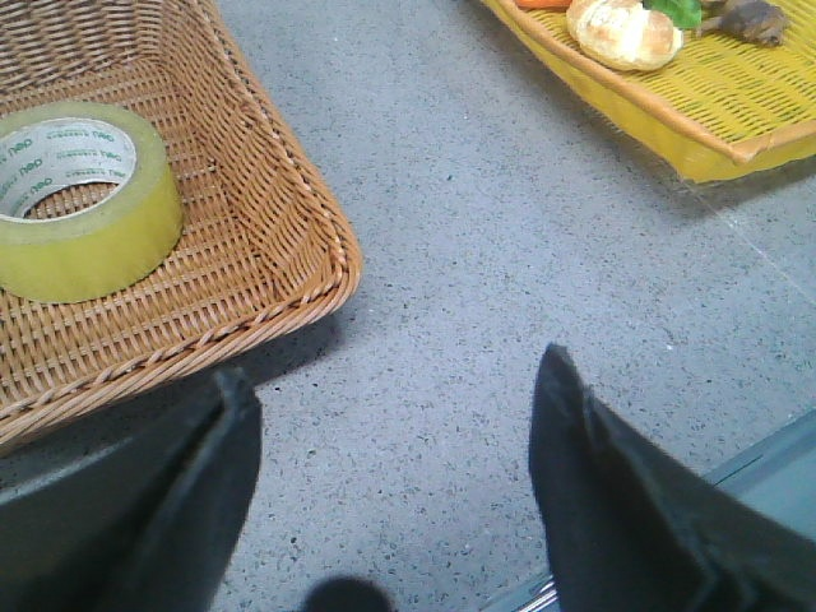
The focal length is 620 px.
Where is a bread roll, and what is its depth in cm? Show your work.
Location: (627, 37)
Endpoints: (571, 35), (681, 35)
Apparent span = 681 - 571 = 110 px
True span ≈ 8.4 cm
Distance = focal length · true span / apparent span = 620 · 8.4 / 110 = 47.3 cm
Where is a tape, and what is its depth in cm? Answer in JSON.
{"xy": [80, 255], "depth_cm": 31.7}
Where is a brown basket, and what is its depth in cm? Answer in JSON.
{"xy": [264, 262], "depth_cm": 36.7}
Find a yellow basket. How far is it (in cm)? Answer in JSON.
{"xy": [727, 114], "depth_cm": 48.6}
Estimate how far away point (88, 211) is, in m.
0.318
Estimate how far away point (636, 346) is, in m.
0.366
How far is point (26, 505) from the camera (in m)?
0.070
